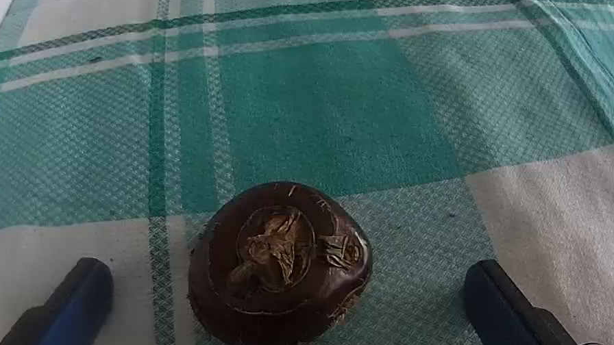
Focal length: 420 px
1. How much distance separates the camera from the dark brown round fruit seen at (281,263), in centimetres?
About 9.2 centimetres.
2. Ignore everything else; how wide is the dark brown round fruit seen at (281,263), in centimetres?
About 4.4 centimetres.
